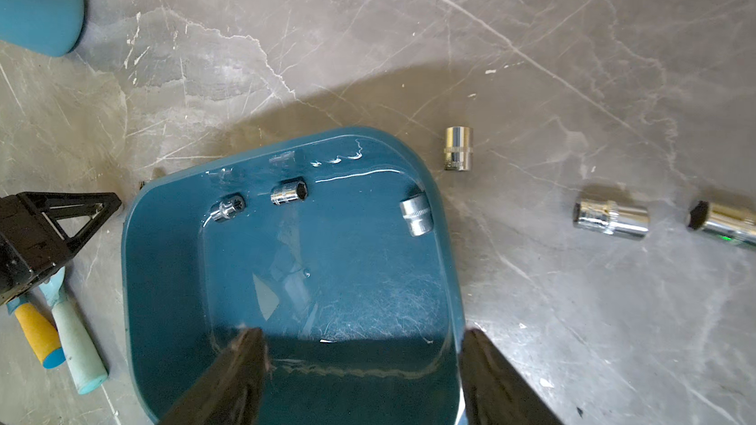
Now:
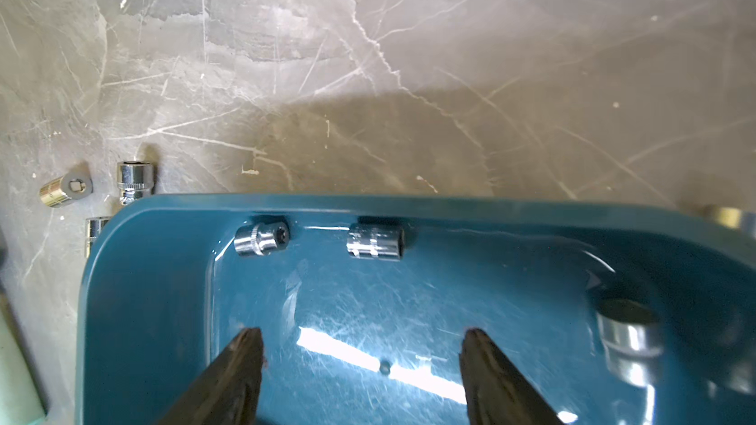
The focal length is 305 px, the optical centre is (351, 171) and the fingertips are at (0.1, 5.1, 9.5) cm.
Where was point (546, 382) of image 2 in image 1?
[389, 254]
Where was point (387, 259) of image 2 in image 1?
[295, 202]
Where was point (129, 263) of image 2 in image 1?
[148, 233]
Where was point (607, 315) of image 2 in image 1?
[402, 200]
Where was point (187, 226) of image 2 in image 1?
[181, 201]
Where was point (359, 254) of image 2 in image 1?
[279, 203]
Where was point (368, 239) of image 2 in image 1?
[281, 192]
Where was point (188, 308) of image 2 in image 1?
[189, 264]
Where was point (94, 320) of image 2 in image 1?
[131, 278]
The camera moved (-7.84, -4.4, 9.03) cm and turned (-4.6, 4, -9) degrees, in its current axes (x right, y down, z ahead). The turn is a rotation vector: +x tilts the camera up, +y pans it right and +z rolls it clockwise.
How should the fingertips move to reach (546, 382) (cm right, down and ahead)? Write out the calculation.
Same point in image 1: (389, 254)
Lens distortion: small
With the camera's turn undone = (389, 254) rotated by (4.6, -4, 9) degrees = (356, 231)
Parallax in x = 356 - 546 = -190 px
Pixels from centre = 356 - 351 = 5 px
Depth = (focal length * move right - pixels from centre * move ahead) / parallax = (305 * (-7.84) - 5 * 9.03) / (-190) = (-2391.2 - 45.15) / (-190) = -2436.35 / (-190) = 12.8 cm
Right of the camera ~ 8.2 cm
Down from the camera ~ 8.3 cm
Offset = (right, down, depth) - fingertips = (8.2, 8.3, 12.8) - (0.1, 5.1, 9.5) = (8.1, 3.2, 3.3) cm
Between the fingers? no
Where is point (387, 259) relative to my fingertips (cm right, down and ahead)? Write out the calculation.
Same point in image 1: (295, 202)
Lens distortion: small
With the camera's turn undone = (295, 202) rotated by (4.6, -4, 9) degrees = (271, 167)
Parallax in x = 271 - 387 = -116 px
Pixels from centre = 271 - 351 = -80 px
Depth = (focal length * move right - pixels from centre * move ahead) / parallax = (305 * (-7.84) - (-80) * 9.03) / (-116) = (-2391.2 - (-722.4)) / (-116) = -1668.8 / (-116) = 14.4 cm
Right of the camera ~ 1.7 cm
Down from the camera ~ 3.9 cm
Offset = (right, down, depth) - fingertips = (1.7, 3.9, 14.4) - (0.1, 5.1, 9.5) = (1.6, -1.2, 4.9) cm
Between the fingers? no
